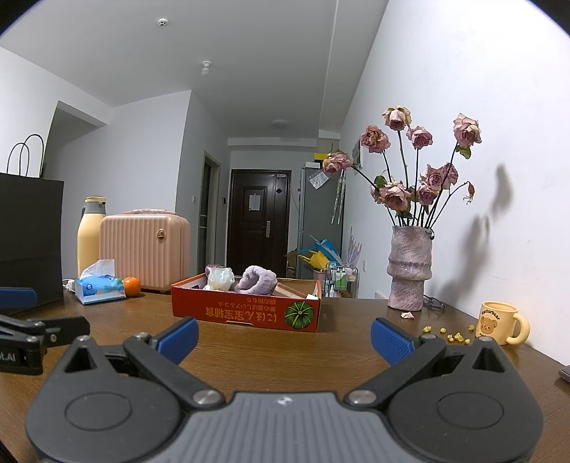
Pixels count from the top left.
Estimate depth: the surface at <152, 90>. Answer: Approx. 2.52 meters.
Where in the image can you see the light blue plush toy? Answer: Not found.
Where in the image can you see the bear mug? Answer: <499, 322>
